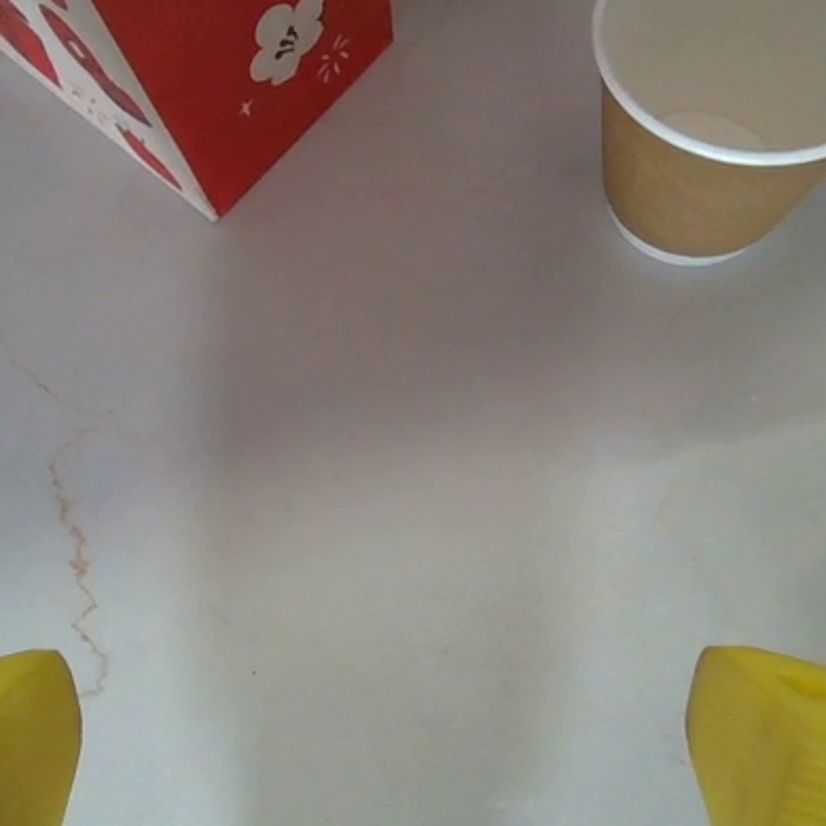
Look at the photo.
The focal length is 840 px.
(1) Counting everything to the gripper's right as seen by the camera, is the open kraft paper cup located at (716, 183) one of the things counted?
A: no B: yes
Solution: B
(2) Would tapping the open kraft paper cup located at (716, 183) from the right move it closer to the middle of the image?
A: yes B: no
Solution: A
